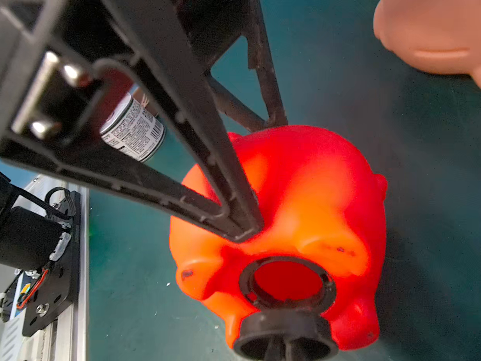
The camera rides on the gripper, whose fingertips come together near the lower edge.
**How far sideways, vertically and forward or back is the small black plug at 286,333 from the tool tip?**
0.2 cm right, 1.2 cm up, 0.2 cm back

